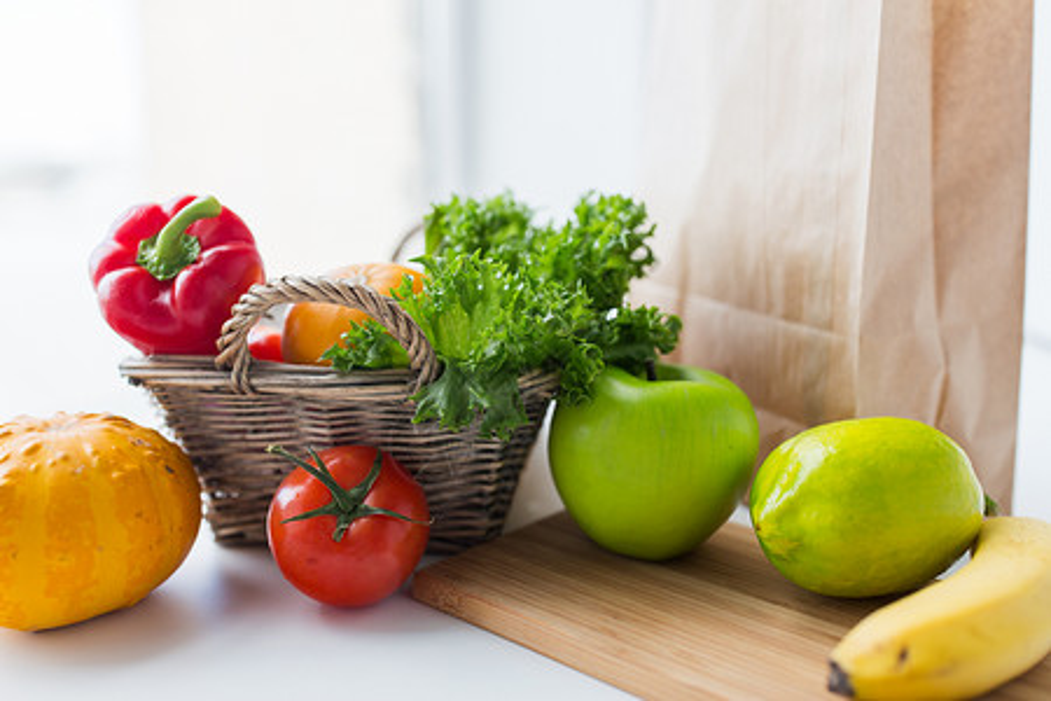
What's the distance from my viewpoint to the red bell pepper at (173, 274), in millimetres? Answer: roughly 689 millimetres
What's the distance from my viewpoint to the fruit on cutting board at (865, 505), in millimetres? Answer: roughly 621 millimetres
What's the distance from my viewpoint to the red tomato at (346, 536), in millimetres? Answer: roughly 644 millimetres
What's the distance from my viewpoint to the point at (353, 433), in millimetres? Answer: roughly 686 millimetres
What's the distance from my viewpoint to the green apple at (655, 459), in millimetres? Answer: roughly 668 millimetres
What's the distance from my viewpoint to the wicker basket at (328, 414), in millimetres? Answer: roughly 679 millimetres
